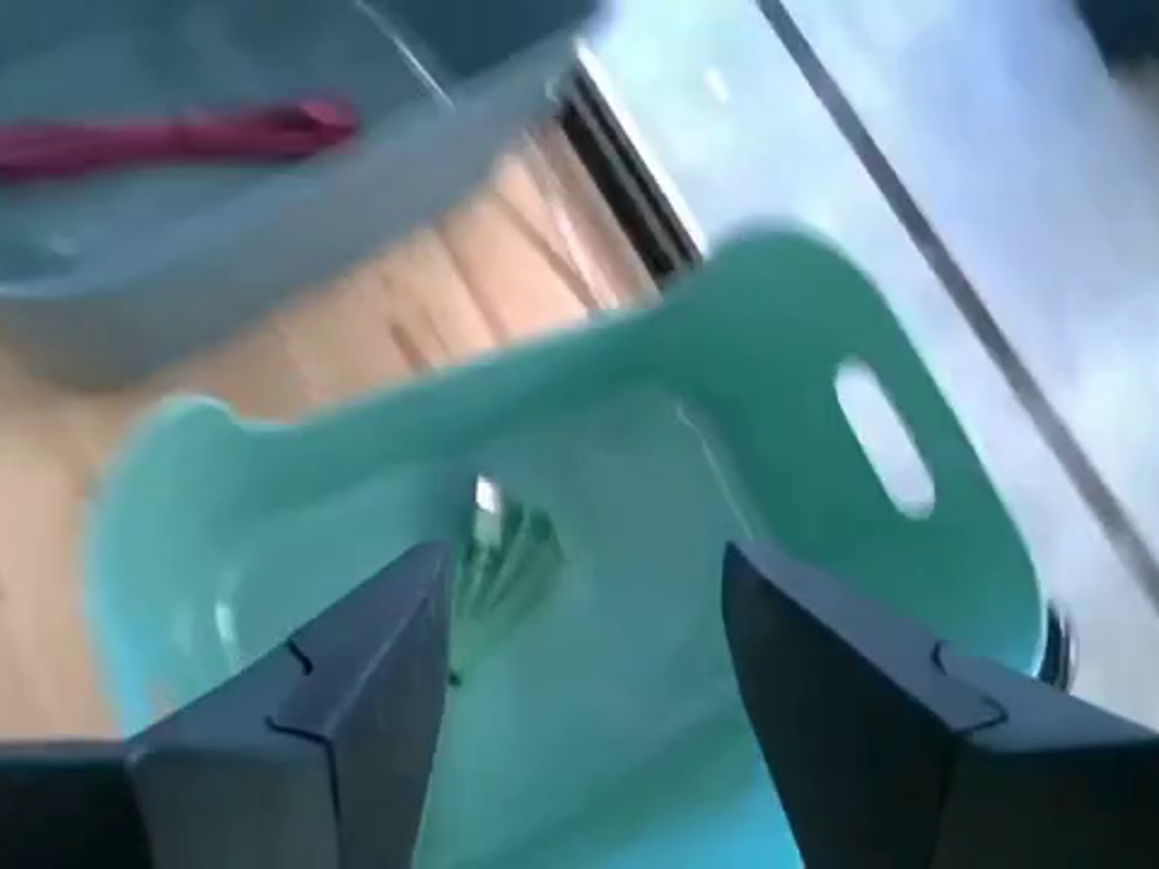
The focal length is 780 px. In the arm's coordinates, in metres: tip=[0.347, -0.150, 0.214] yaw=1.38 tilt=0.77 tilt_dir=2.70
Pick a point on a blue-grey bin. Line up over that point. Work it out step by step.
Blue-grey bin: at (158, 276)
Where the gripper would land: (418, 683)
Gap right in the image ≈ -0.094 m
Gap up in the image ≈ 0.100 m
Image right, in the arm's axes = (cos(yaw), sin(yaw)) = (cos(1.38), sin(1.38)) = (0.190, 0.982)
Image up, in the arm's axes = (-sin(yaw), cos(yaw)) = (-0.982, 0.190)
Move = gap right · image right + gap up · image up = -0.094 · (0.190, 0.982) + 0.100 · (-0.982, 0.190) = (-0.116, -0.073) m
Target = tip + move = (0.347, -0.150) + (-0.116, -0.073) = (0.231, -0.223) m
Distance to move = √((-0.116)² + (-0.073)²) = 0.137 m
Lined up already (within 0.02 m)? 0.137 ≥ 0.02, so no
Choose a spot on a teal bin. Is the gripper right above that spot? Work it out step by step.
Teal bin: at (657, 426)
Where the gripper would land: (418, 683)
Gap right in the image ≈ 0.106 m
Gap up in the image ≈ 0.118 m
Image right, in the arm's axes = (cos(yaw), sin(yaw)) = (cos(1.38), sin(1.38)) = (0.190, 0.982)
Image up, in the arm's axes = (-sin(yaw), cos(yaw)) = (-0.982, 0.190)
Move = gap right · image right + gap up · image up = 0.106 · (0.190, 0.982) + 0.118 · (-0.982, 0.190) = (-0.096, 0.127) m
Target = tip + move = (0.347, -0.150) + (-0.096, 0.127) = (0.251, -0.023) m
Distance to move = √((-0.096)² + 0.127²) = 0.159 m
Lined up (within 0.02 m)? 0.159 ≥ 0.02, so no
